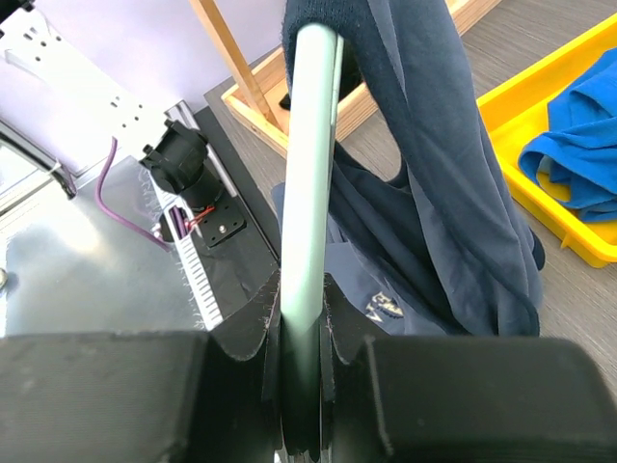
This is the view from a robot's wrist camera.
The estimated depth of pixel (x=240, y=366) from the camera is 1.8 inches.
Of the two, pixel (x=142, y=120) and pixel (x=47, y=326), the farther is pixel (x=47, y=326).
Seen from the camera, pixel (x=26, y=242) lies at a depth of 29.8 inches.
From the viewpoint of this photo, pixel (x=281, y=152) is 24.3 inches away.
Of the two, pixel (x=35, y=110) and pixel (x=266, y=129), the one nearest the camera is pixel (x=266, y=129).
